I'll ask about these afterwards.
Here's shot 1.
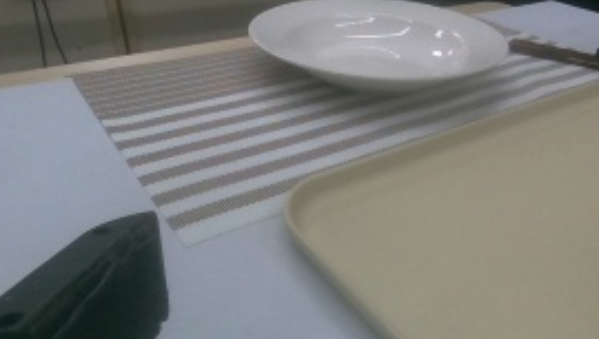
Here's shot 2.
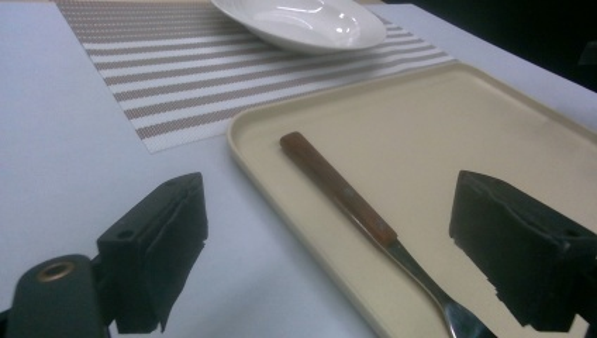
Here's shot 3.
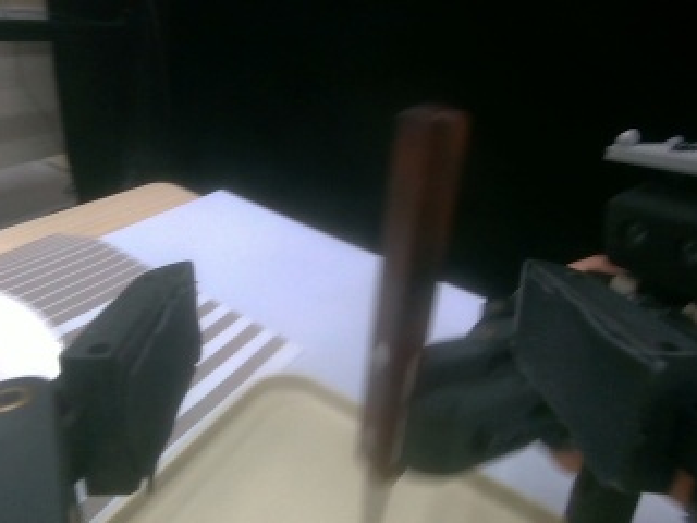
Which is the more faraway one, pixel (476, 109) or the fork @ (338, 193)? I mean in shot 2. pixel (476, 109)
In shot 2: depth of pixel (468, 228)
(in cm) 8.7 cm
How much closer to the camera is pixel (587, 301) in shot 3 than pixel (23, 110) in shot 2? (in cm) 10.7 cm
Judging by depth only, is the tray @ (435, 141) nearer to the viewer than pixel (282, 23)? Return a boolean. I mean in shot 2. true
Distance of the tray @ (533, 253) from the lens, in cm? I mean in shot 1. 22.1 cm
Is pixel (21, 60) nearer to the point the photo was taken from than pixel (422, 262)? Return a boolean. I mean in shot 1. false
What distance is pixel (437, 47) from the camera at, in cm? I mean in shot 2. 47.5 cm
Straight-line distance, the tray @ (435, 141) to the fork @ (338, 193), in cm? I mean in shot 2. 13.5 cm
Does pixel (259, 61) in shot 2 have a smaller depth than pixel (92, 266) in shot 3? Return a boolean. true
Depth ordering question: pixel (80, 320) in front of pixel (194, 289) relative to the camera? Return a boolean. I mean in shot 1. true
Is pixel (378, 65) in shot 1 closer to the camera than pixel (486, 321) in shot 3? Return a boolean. false
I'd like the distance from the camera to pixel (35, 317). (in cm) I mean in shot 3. 28.0 cm
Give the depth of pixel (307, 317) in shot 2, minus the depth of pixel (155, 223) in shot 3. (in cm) -33.0 cm
